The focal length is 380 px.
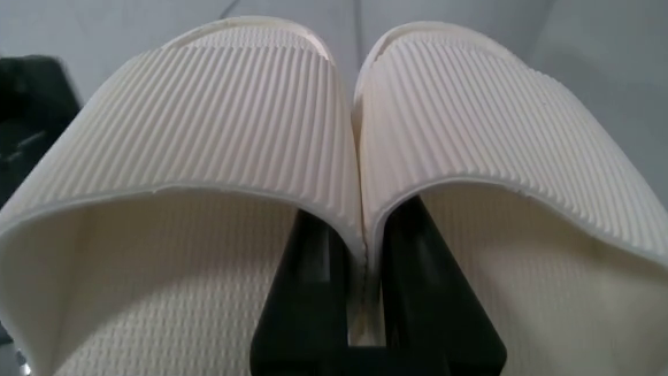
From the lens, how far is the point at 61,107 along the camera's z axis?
40.4 cm

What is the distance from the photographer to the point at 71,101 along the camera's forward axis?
0.412 m

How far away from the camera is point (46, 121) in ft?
1.302

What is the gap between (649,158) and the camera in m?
0.264
